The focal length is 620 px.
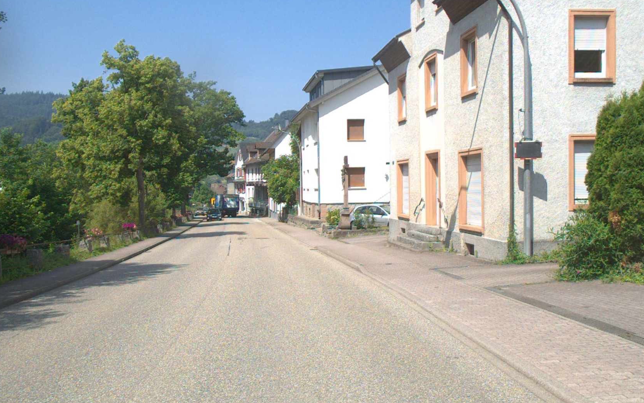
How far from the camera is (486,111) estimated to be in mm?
16679

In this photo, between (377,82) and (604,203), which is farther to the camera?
(377,82)

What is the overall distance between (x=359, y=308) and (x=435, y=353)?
3.07 m

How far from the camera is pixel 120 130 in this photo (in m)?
33.3

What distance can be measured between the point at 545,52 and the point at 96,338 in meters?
12.7

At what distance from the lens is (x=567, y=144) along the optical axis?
50.1 feet

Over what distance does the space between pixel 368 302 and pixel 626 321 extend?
4.05 m

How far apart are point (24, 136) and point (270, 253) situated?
36070mm

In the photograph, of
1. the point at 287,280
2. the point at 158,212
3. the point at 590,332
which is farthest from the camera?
the point at 158,212

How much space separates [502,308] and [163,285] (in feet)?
23.7

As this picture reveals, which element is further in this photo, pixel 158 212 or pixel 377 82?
pixel 158 212

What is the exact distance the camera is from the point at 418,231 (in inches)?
846

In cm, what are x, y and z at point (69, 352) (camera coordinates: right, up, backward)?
(-283, -161, -696)

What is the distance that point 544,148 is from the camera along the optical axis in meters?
15.8

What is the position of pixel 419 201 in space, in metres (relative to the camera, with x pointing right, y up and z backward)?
(3.55, 0.01, -22.86)

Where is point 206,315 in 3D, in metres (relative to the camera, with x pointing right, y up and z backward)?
(-1.68, -1.58, -9.05)

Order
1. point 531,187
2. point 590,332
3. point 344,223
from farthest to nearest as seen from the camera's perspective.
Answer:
1. point 344,223
2. point 531,187
3. point 590,332

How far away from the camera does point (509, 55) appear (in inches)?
615

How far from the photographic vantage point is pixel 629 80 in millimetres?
16095

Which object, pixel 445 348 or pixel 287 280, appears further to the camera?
pixel 287 280

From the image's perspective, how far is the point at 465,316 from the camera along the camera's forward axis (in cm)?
880

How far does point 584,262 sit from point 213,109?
233ft

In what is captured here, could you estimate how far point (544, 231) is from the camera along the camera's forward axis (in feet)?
52.0
